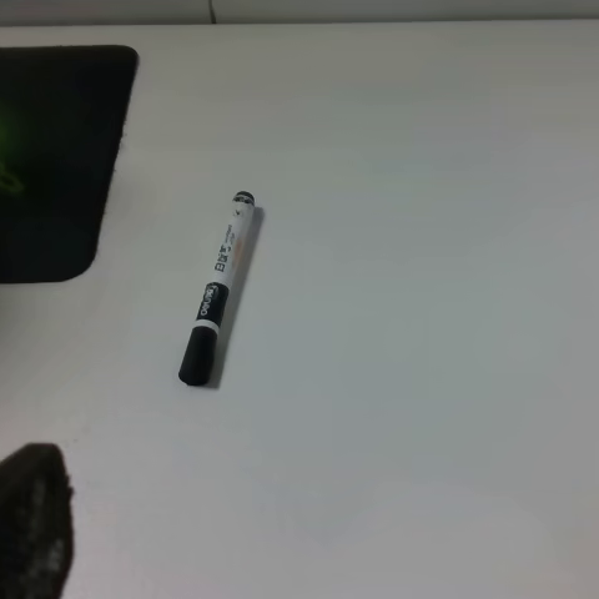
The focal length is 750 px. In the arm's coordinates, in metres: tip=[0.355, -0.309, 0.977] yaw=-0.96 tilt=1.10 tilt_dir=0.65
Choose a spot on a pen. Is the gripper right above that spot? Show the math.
Pen: at (197, 362)
Where the gripper would land: below the image
Gap right in the image ≈ -0.094 m
Gap up in the image ≈ 0.190 m
Image right, in the arm's axes = (cos(yaw), sin(yaw)) = (cos(-0.96), sin(-0.96)) = (0.574, -0.819)
Image up, in the arm's axes = (-sin(yaw), cos(yaw)) = (0.819, 0.574)
Move = gap right × image right + gap up × image up = -0.094 × (0.574, -0.819) + 0.190 × (0.819, 0.574) = (0.102, 0.186) m
New position = tip + move = (0.355, -0.309) + (0.102, 0.186) = (0.457, -0.123) m
Length of the move = √(0.102² + 0.186²) = 0.212 m
Lined up (within 0.02 m)? 0.212 ≥ 0.02, so no
